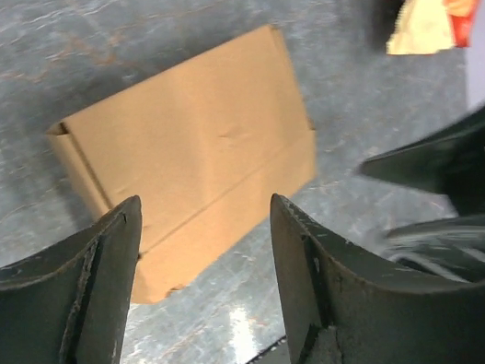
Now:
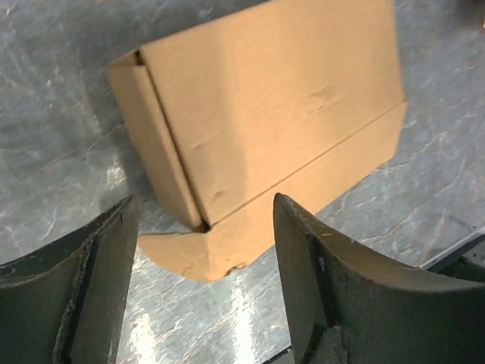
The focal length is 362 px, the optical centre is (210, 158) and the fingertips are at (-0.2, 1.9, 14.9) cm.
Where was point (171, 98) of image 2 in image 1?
[94, 155]
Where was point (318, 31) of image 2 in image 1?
[219, 85]
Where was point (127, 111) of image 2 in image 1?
[66, 167]
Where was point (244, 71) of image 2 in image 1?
[155, 126]
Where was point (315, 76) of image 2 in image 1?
[220, 121]
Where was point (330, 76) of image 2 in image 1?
[235, 119]
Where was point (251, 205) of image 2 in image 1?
[177, 234]
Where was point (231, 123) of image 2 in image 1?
[149, 168]
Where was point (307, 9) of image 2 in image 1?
[207, 69]
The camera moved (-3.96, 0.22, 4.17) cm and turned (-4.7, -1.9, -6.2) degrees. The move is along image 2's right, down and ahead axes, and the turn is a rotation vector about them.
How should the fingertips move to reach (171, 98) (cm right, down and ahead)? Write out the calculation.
Match in image 1: (94, 155)
Lens distortion: small
Without the rotation = (94, 155) rotated by (4.7, 1.9, 6.2) degrees = (109, 114)
Parallax in x = 109 - 171 = -62 px
Pixels from centre = 109 - 210 = -101 px
Depth = (focal length * move right - pixels from centre * move ahead) / parallax = (362 * (-3.96) - (-101) * 4.17) / (-62) = (-1433.52 - (-421.17)) / (-62) = -1012.35 / (-62) = 16.3 cm
Right of the camera = (x - centre x) * depth / focal length = (171 - 210) * 16.3 / 362 = -1.8 cm
Down from the camera = (y - centre y) * depth / focal length = (98 - 158) * 16.3 / 362 = -2.7 cm
From the fingertips = (right, down, depth) - fingertips = (-1.8, -2.7, 16.3) - (-0.2, 1.9, 14.9) = (-1.6, -4.6, 1.4) cm
If I closed now, would that point be between the fingertips? no
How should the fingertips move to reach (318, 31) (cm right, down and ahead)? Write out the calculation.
Match in image 1: (219, 85)
Lens distortion: small
Without the rotation = (219, 85) rotated by (4.7, 1.9, 6.2) degrees = (241, 56)
Parallax in x = 241 - 318 = -77 px
Pixels from centre = 241 - 210 = 31 px
Depth = (focal length * move right - pixels from centre * move ahead) / parallax = (362 * (-3.96) - 31 * 4.17) / (-77) = (-1433.52 - 129.27) / (-77) = -1562.79 / (-77) = 20.3 cm
Right of the camera = (x - centre x) * depth / focal length = (318 - 210) * 20.3 / 362 = 6.1 cm
Down from the camera = (y - centre y) * depth / focal length = (31 - 158) * 20.3 / 362 = -7.1 cm
From the fingertips = (right, down, depth) - fingertips = (6.1, -7.1, 20.3) - (-0.2, 1.9, 14.9) = (6.3, -9.0, 5.4) cm
If I closed now, would that point be between the fingertips? no
